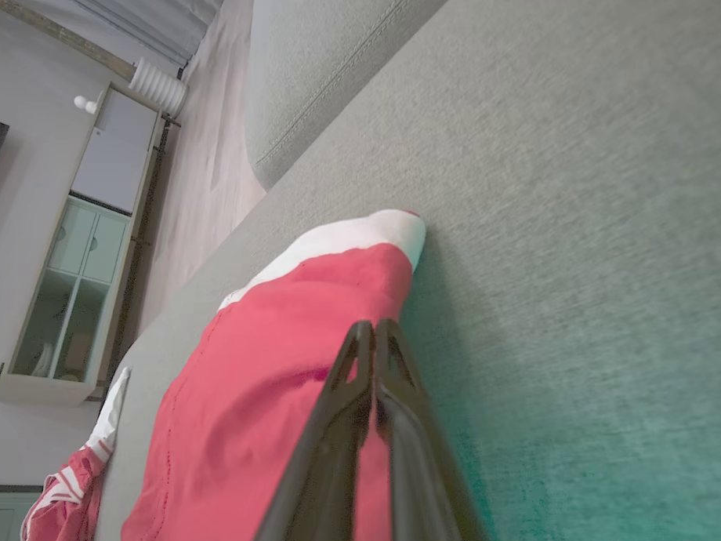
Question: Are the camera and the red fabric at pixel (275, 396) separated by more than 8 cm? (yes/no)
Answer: Yes.

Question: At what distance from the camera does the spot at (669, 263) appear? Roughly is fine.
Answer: Approximately 10 cm.

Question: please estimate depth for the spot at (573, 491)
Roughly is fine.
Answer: Approximately 10 cm.

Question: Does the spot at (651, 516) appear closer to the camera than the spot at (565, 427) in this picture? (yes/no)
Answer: Yes.

